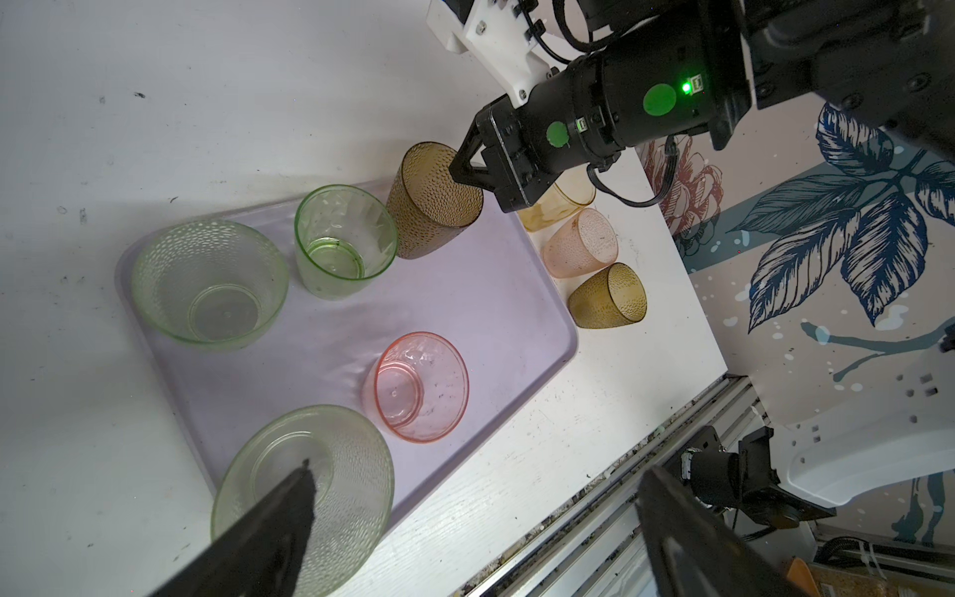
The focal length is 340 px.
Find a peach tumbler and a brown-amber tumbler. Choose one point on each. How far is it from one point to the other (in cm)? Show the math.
Peach tumbler: pixel (581, 243), depth ≈ 39.9 cm
Brown-amber tumbler: pixel (610, 297), depth ≈ 39.3 cm
Gap in the image plane ≈ 6.9 cm
Depth gap = 39.9 - 39.3 = 0.6 cm
Distance = √(gap in the image plane² + depth gap²) = √(6.9² + 0.6²) = 6.9 cm
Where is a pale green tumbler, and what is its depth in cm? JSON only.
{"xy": [351, 465], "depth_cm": 17.9}
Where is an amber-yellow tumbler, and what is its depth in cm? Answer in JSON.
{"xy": [547, 214], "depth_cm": 42.4}
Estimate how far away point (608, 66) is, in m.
0.18
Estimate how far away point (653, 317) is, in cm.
56.7
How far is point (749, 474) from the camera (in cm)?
39.9
